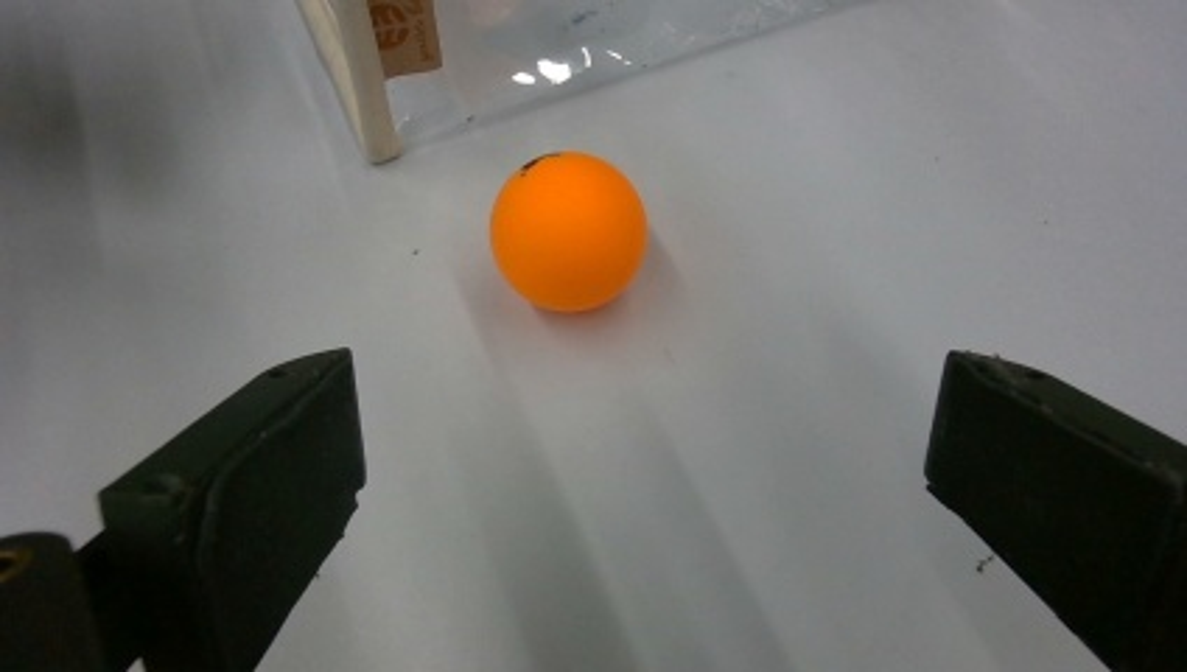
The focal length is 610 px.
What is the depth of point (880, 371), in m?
0.16
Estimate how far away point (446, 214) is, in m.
0.18
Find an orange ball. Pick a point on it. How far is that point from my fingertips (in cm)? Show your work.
Where the fingertips would meet: at (640, 382), depth ~ 11.2 cm
Orange ball: at (566, 217), depth ~ 13.9 cm
Ahead = object depth - fingertip depth = 13.9 - 11.2 = 2.7 cm
Right of the fingertips ~ -1.5 cm
Down from the fingertips ~ -3.6 cm
Total distance = sqrt(ahead**2 + right**2 + down**2) = sqrt(2.7**2 + (-1.5)**2 + (-3.6)**2) = 4.7 cm
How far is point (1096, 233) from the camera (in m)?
0.18
